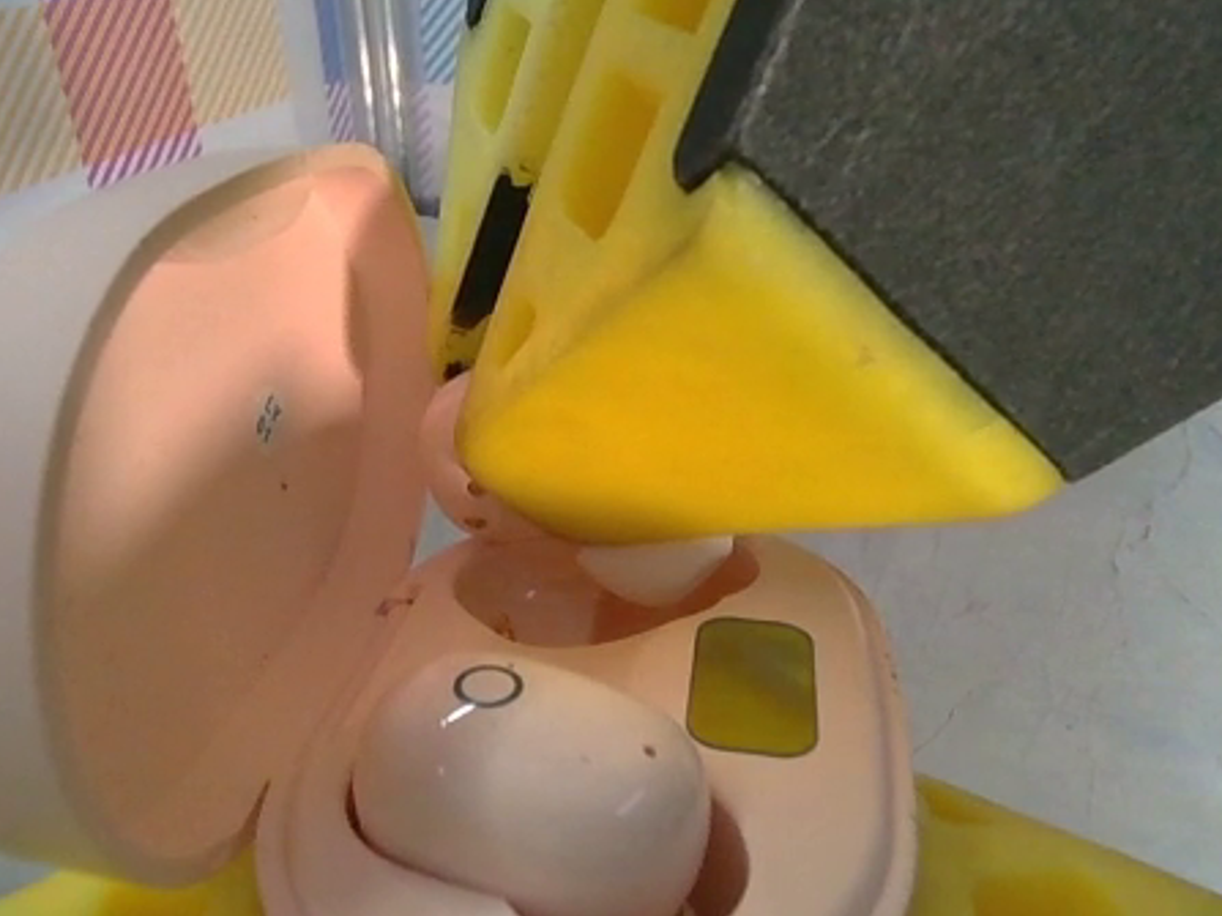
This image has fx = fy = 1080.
<question>Which way in the image would the case lid need to slide to cover the seated pink earbud at x=518, y=780, right or left?</question>
<answer>Right</answer>
<question>Which way, right or left in the camera view, would the case lid need to slide to close the horizontal gap with the seated pink earbud at x=518, y=780?</question>
<answer>Right</answer>
